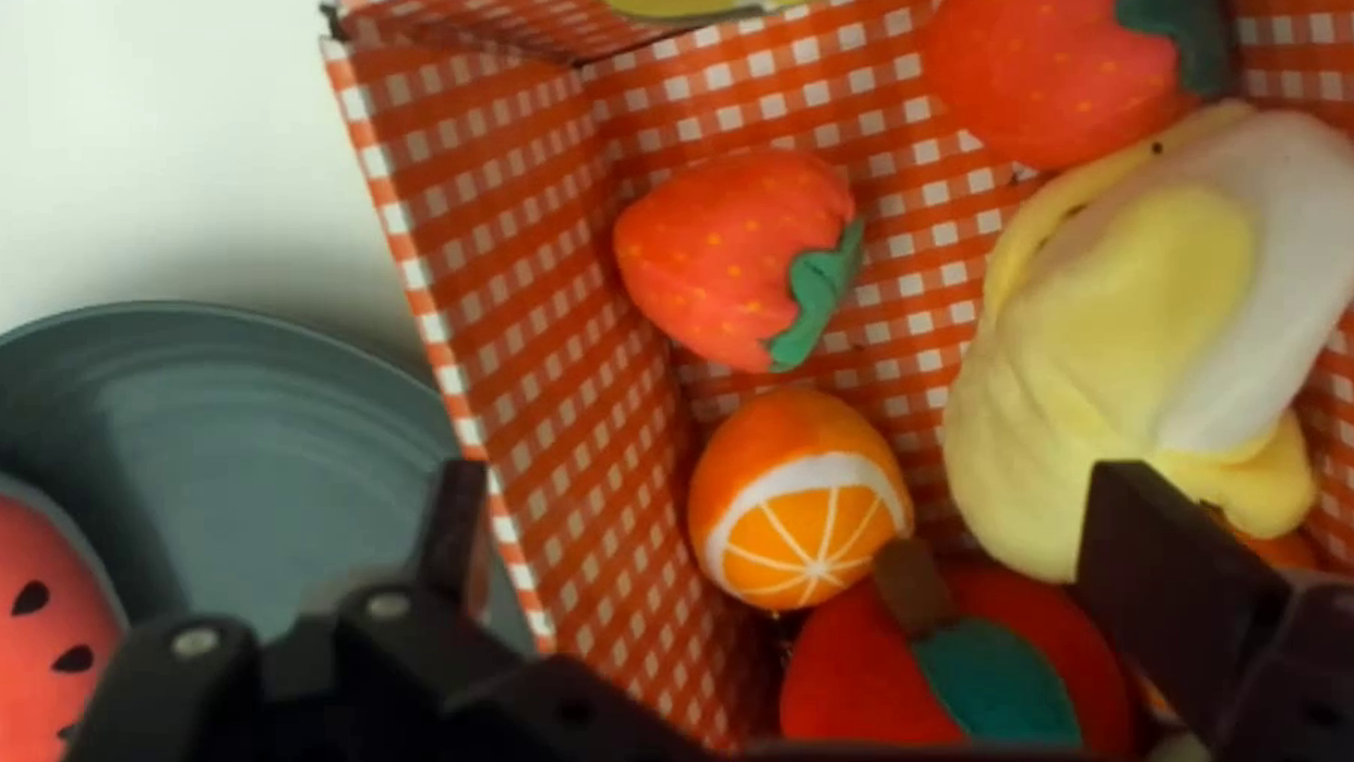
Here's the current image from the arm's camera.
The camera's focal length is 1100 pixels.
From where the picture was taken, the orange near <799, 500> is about 25.1 cm away.
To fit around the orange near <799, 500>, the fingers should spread 5.3 cm.
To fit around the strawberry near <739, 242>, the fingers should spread 4.8 cm.
